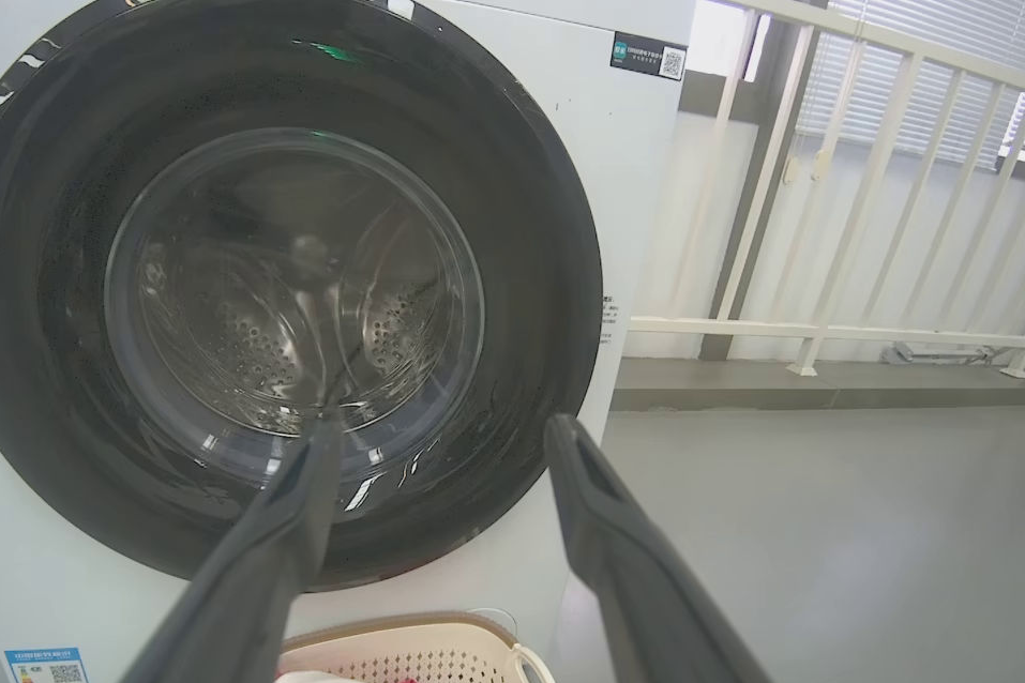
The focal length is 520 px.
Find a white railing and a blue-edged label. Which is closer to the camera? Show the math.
White railing: pixel (1015, 297), depth ≈ 168.1 cm
Blue-edged label: pixel (49, 677), depth ≈ 49.0 cm
Comparison: 49.0 < 168.1
Answer: blue-edged label
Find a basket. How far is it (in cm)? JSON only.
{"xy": [445, 650], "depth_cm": 55.8}
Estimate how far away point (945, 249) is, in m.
1.558
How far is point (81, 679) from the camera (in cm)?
49.8
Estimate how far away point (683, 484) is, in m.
1.108
